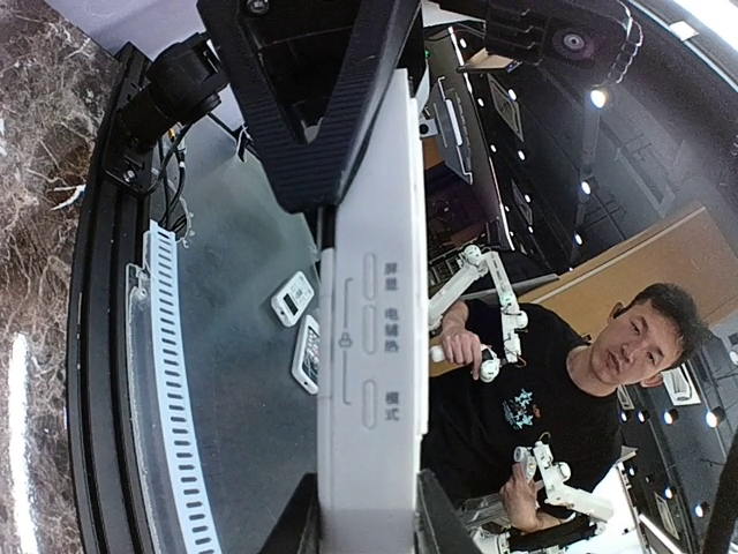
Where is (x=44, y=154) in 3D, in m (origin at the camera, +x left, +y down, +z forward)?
(0.296, -0.117, 0.277)

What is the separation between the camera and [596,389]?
0.755m

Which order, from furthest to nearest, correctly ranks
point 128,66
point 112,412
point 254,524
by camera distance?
point 128,66 > point 254,524 > point 112,412

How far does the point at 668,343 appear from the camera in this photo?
24.57 inches

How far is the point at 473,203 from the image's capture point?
5.189m

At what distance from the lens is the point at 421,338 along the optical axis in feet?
0.269

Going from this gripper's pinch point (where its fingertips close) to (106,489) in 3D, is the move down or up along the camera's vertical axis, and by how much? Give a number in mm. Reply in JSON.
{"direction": "down", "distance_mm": 96}

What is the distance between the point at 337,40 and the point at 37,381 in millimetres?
278

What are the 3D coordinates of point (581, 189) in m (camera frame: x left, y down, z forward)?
(-2.419, -0.964, 3.776)

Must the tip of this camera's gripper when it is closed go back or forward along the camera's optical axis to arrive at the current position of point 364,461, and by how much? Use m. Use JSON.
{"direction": "back", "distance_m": 0.017}

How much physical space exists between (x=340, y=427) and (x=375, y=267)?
0.034m

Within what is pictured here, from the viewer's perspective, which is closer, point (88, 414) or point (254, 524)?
point (88, 414)

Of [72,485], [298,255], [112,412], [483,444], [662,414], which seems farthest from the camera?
[662,414]

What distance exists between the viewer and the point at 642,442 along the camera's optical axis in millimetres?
3693

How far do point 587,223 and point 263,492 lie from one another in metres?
4.655

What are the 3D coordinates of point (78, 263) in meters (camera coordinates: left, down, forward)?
(0.241, -0.013, 0.282)

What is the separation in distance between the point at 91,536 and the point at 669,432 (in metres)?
5.111

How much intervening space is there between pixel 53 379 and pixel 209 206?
352 mm

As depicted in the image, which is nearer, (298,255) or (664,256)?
(298,255)

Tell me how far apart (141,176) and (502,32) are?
1.351 ft

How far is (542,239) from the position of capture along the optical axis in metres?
4.688

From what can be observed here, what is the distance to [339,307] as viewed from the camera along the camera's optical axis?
8.3 cm

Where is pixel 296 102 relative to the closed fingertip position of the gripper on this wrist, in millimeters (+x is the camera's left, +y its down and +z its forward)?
(19, -100, 4)

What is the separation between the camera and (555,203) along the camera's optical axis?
4429mm

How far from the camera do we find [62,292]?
255mm

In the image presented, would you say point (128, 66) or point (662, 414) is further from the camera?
point (662, 414)

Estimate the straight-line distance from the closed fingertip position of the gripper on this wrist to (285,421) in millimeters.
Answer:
394
